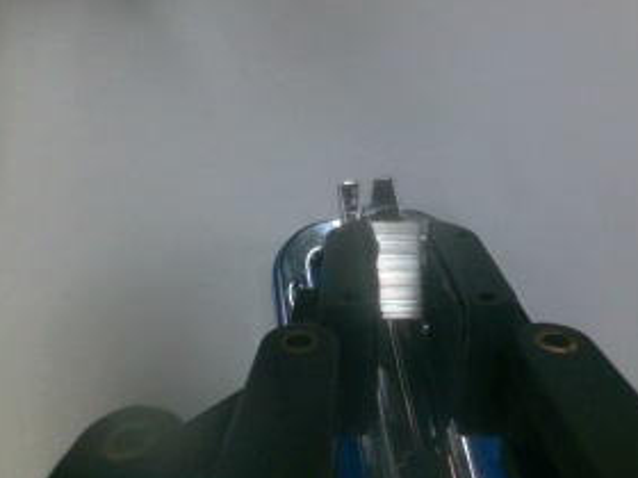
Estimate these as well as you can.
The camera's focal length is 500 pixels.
Prompt: Please determine whether point (217, 419) is closer to the camera than point (228, 101).
Response: Yes.

Prompt: Work out which of point (3, 470) and point (340, 162) is closer to the camera. Reply in plain English.
Response: Between point (3, 470) and point (340, 162), the one closer to the camera is point (3, 470).

Prompt: I need to know: is point (281, 353) over 4 centimetres from the camera?
Response: Yes.

Prompt: Tell me the distance from the viewpoint to point (315, 383). Give it in cm. Reply in plain English.
Response: The distance from the camera to point (315, 383) comes out to 6.2 centimetres.

Prompt: Camera-to-point (213, 153) range, in cm? Reply in plain English.
Response: Looking through the camera, point (213, 153) is about 18.6 centimetres away.

